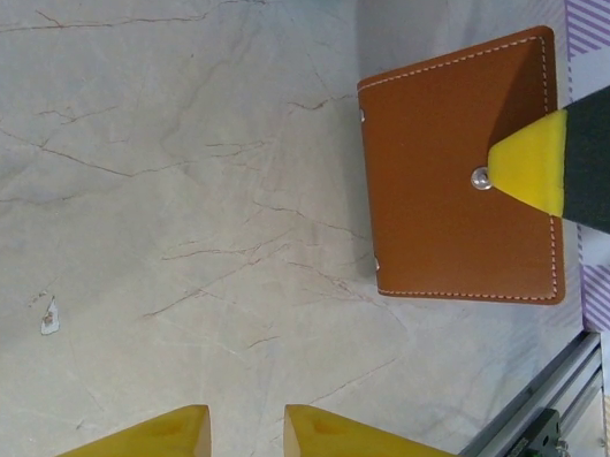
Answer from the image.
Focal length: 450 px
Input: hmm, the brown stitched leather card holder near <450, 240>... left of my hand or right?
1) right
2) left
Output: 1
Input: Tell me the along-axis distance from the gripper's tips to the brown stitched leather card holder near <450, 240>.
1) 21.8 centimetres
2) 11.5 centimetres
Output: 2
